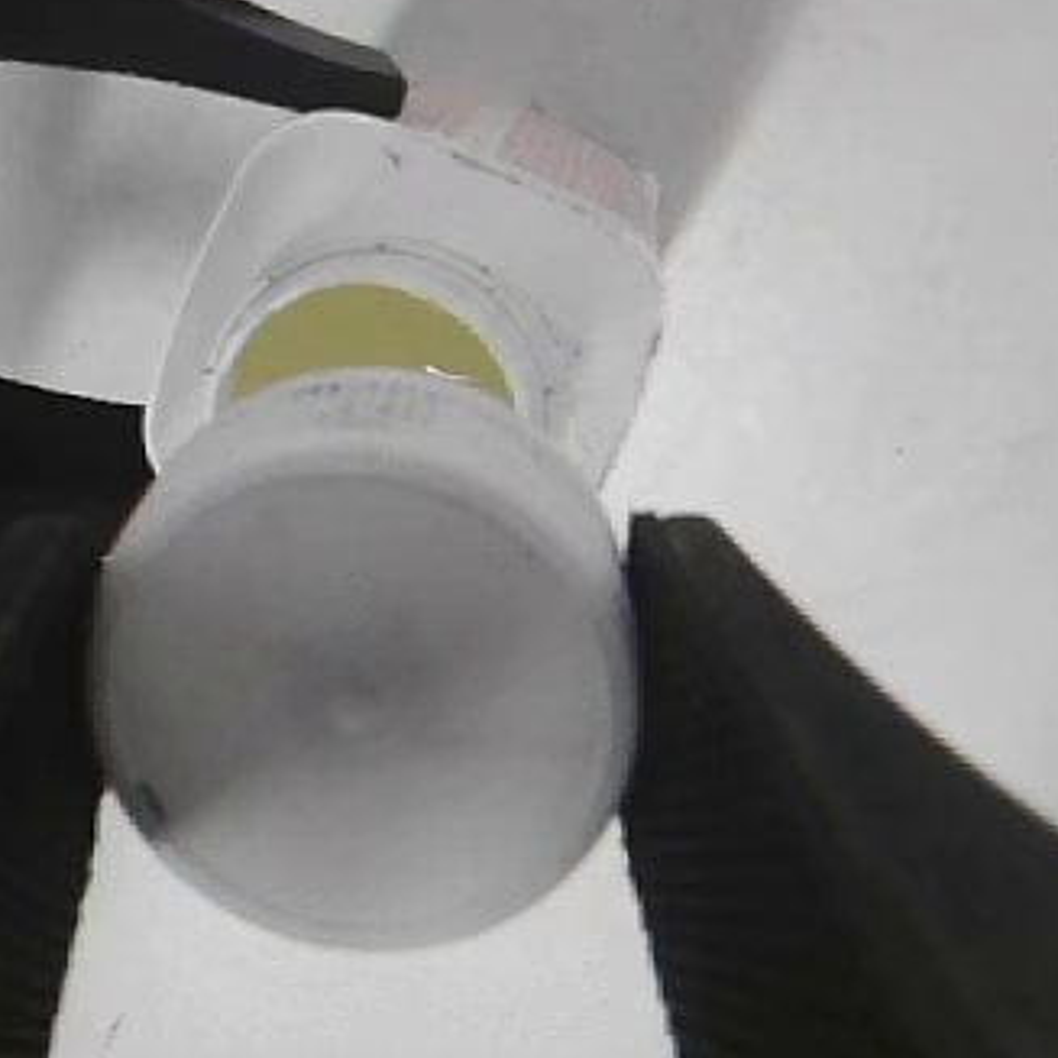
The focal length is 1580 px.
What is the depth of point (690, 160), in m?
0.275
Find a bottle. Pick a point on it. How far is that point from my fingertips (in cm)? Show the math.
Where the fingertips would meet: at (367, 640), depth: about 12.1 cm
Bottle: at (363, 648), depth: about 11.0 cm
Ahead = object depth - fingertip depth = 11.0 - 12.1 = -1.1 cm
Right of the fingertips: about 0.0 cm
Down from the fingertips: about -0.2 cm
Distance = sqrt(ahead^2 + right^2 + down^2) = sqrt((-1.1)^2 + 0.0^2 + (-0.2)^2) = 1.1 cm
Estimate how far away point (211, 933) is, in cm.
31.9
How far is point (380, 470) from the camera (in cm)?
10.6
